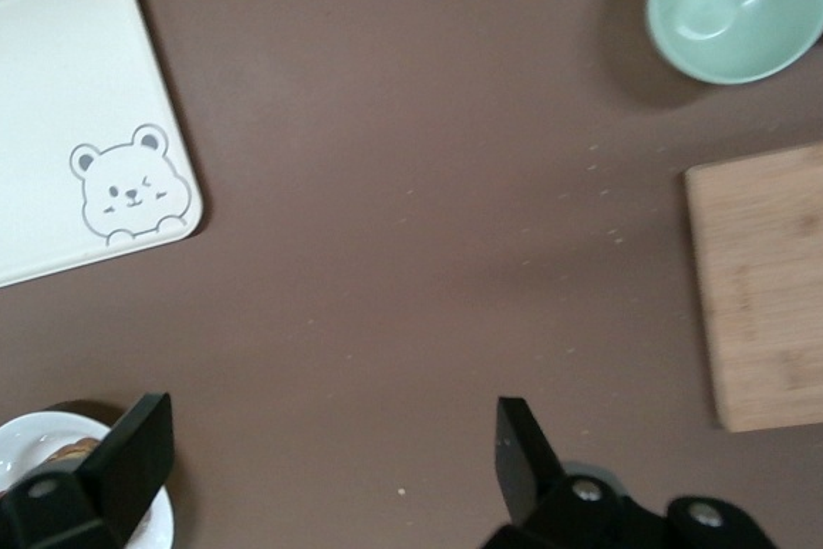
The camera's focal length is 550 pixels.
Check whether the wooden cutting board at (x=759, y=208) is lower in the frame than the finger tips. no
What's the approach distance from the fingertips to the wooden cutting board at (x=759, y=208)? 28.4cm
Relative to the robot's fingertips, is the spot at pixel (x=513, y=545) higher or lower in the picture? lower
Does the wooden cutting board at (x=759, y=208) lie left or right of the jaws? right
